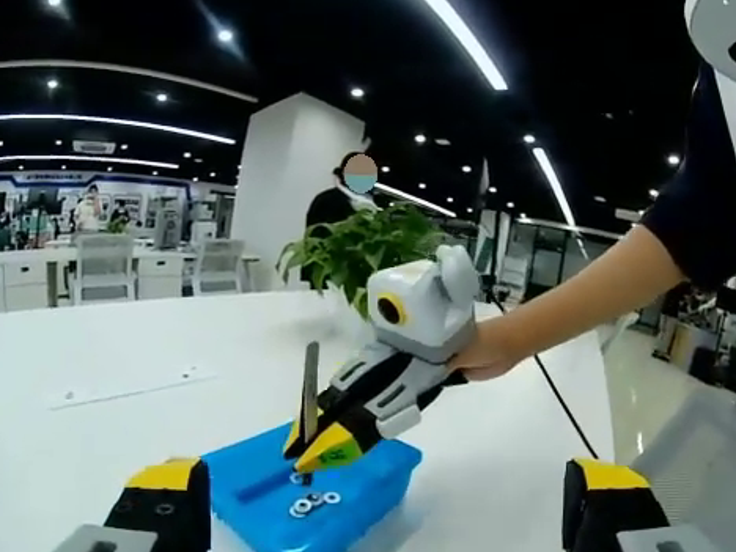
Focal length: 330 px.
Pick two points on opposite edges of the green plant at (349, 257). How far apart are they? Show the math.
Real size ≈ 29.2 cm
Edges: (316, 290), (404, 206)
Apparent size = √((404 − 316)² + (290 − 206)²) = 122 px
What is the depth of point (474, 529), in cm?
24.6
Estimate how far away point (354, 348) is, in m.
0.724
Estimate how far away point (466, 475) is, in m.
0.328
